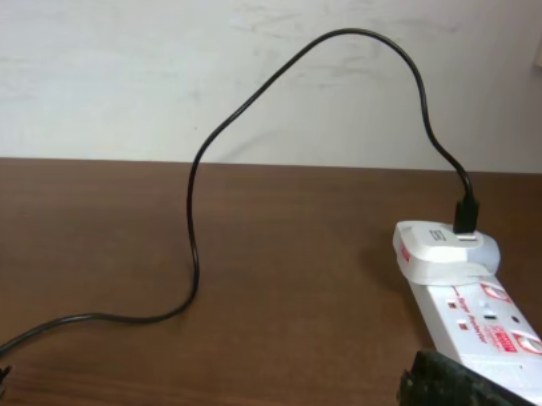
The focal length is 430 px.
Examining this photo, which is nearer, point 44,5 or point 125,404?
point 125,404

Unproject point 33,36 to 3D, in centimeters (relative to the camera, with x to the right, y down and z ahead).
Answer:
(-31.2, -22.1, 53.1)

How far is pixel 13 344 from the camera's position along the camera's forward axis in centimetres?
30.1

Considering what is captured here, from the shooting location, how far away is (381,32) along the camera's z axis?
0.55 meters

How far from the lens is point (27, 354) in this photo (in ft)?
0.97

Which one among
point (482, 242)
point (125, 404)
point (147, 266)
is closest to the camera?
point (125, 404)

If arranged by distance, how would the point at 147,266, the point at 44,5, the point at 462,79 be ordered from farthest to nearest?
the point at 462,79 → the point at 44,5 → the point at 147,266

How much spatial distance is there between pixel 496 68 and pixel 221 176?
364 millimetres

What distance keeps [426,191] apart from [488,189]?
0.258 feet

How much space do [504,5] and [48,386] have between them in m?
0.61

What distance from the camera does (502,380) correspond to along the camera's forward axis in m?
0.28

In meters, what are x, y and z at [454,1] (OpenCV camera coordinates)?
(0.210, -0.234, 0.540)

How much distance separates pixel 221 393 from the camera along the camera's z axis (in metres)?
0.29

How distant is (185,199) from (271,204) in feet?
0.34

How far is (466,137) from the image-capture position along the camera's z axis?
2.022ft

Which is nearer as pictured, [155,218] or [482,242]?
[482,242]

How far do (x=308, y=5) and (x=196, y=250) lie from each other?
0.33 meters

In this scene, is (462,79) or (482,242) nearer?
(482,242)

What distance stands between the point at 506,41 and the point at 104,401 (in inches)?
22.91

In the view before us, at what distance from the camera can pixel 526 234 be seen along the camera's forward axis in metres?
0.49

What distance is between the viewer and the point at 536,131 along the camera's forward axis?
0.61 m

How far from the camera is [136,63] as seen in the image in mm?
555

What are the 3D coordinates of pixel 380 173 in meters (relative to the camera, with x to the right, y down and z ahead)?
(0.144, -0.039, 0.616)
